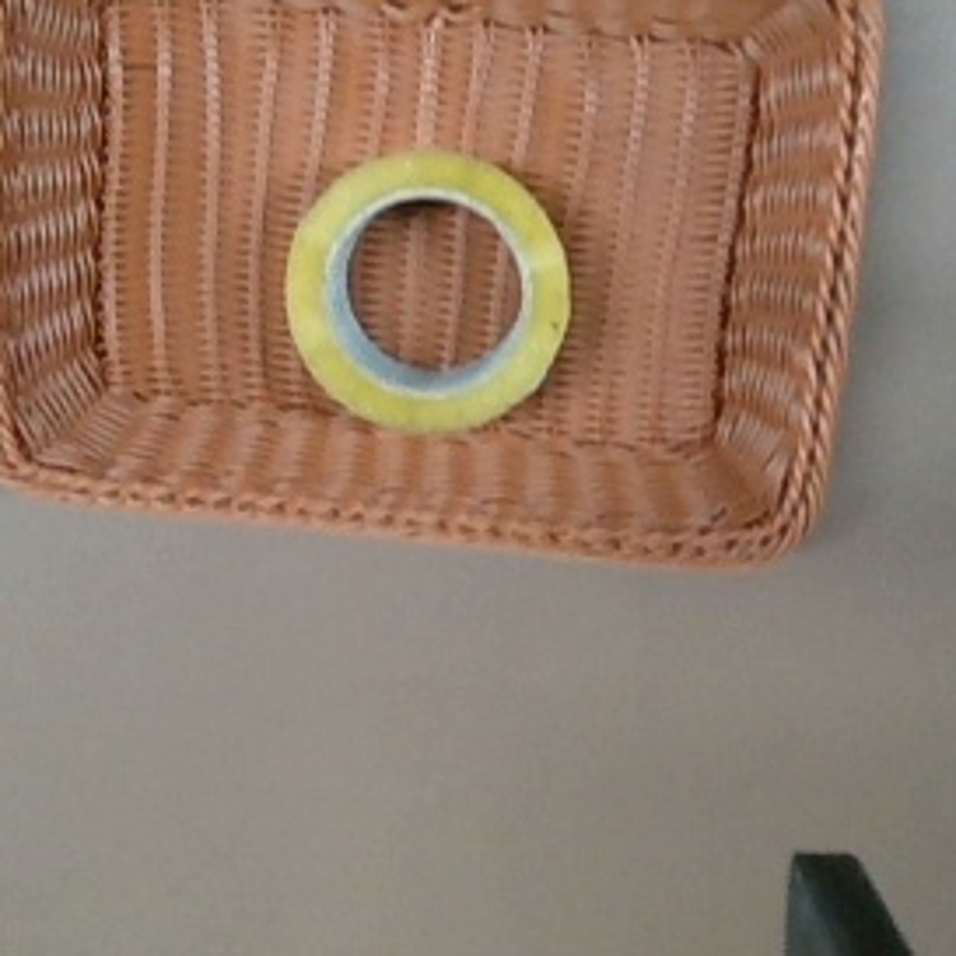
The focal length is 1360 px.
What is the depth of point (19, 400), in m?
0.554
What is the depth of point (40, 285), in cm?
56.0
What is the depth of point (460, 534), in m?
0.548
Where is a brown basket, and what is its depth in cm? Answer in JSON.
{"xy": [197, 47], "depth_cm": 56.8}
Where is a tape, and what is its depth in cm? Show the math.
Location: (383, 390)
Edges: (288, 292), (569, 292)
Apparent size = 569 - 288 = 281 px
Physical size ≈ 11.1 cm
Depth = focal length · physical size / apparent size = 1360 · 11.1 / 281 = 53.7 cm
